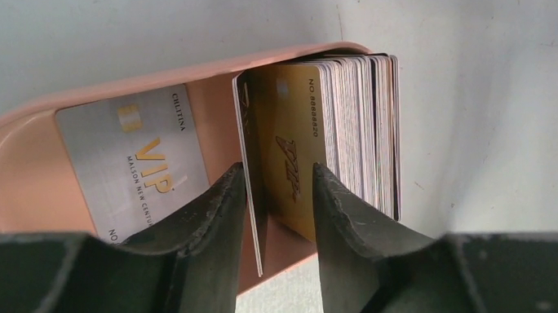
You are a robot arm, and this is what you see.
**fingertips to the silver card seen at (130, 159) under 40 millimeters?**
no

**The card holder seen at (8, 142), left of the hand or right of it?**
left

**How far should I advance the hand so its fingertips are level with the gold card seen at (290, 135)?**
roughly 1.9 centimeters

